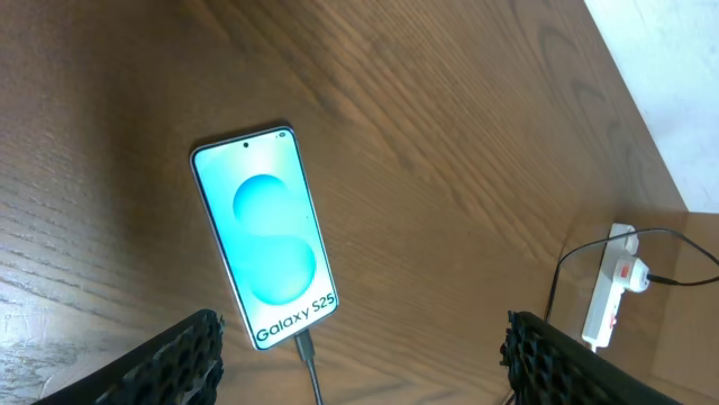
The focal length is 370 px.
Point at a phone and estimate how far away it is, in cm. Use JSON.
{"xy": [248, 172], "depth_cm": 23.3}
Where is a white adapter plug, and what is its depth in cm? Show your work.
Position in the image: (622, 269)
Opposite edges: (605, 346), (635, 235)
Span in the image = sqrt((635 - 605)^2 + (346 - 235)^2) = 115 px
True span ≈ 18.9 cm
Distance = focal length * true span / span in the image = 370 * 18.9 / 115 = 60.8 cm
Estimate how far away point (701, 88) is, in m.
0.551
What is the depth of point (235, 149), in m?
0.228
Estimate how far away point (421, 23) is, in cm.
31.9
